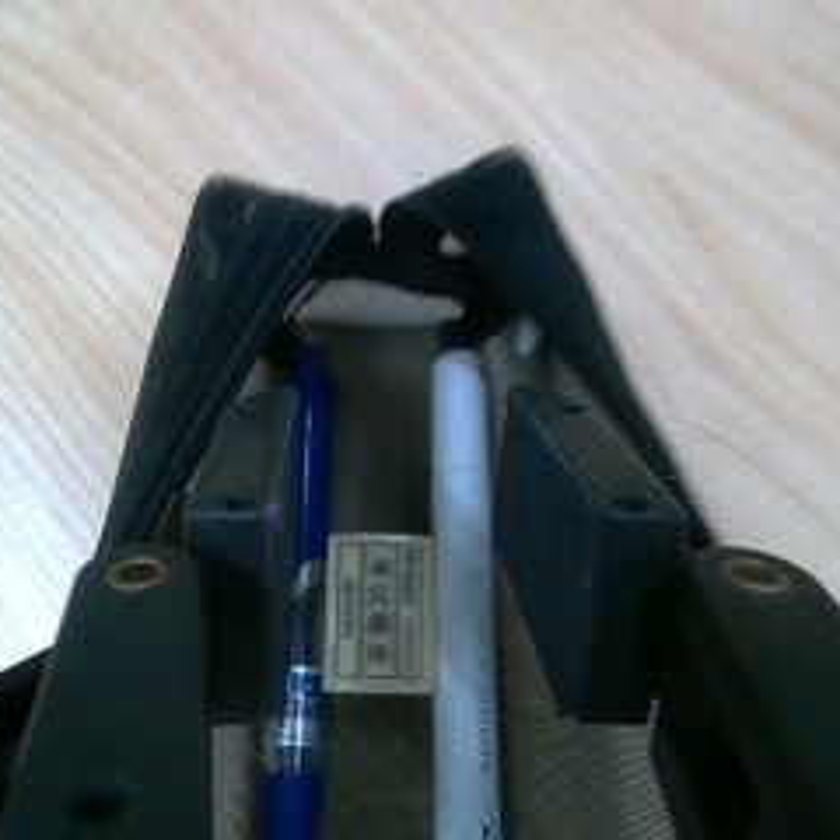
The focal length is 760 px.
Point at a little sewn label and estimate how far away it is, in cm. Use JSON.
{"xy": [383, 635], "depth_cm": 15.4}
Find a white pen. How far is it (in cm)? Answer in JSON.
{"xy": [463, 579], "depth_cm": 15.3}
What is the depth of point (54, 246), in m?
0.205
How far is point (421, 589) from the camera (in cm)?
15.6
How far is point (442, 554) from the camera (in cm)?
15.6
